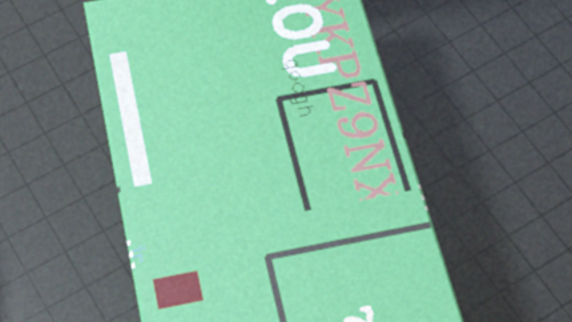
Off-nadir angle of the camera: 26 deg
